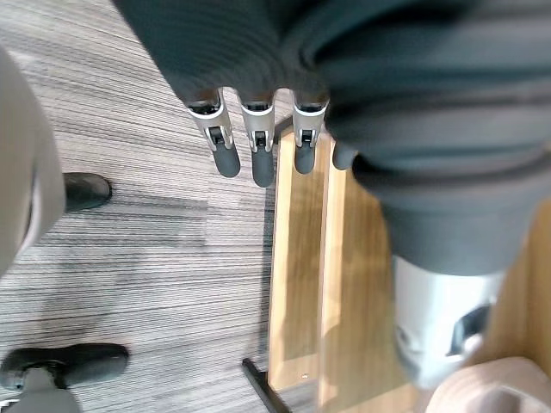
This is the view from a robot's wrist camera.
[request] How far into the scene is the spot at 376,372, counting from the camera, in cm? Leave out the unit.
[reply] 41.2
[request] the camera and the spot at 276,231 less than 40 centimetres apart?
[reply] nope
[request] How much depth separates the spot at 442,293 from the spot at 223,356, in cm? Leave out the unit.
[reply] 53.7
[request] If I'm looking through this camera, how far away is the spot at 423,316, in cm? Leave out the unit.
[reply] 6.6
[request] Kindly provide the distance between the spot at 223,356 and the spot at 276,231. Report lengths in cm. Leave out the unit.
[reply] 32.0
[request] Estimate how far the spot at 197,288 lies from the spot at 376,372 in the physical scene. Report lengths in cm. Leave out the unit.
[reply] 37.8
